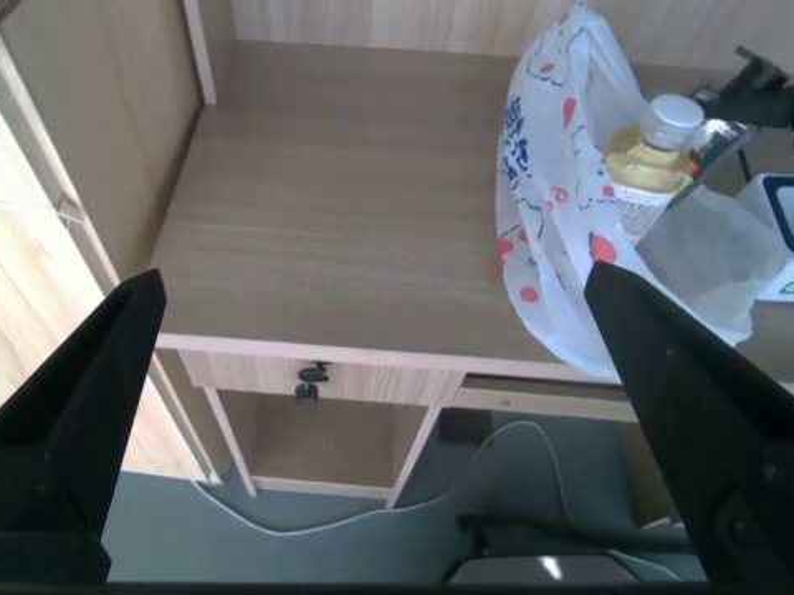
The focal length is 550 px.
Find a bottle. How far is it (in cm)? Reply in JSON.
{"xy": [647, 151], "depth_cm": 39.9}
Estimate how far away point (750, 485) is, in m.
0.079
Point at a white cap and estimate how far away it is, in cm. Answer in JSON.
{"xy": [674, 118], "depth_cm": 38.0}
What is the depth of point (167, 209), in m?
0.588
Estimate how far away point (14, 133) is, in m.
0.348
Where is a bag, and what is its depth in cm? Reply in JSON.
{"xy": [710, 261], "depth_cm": 48.0}
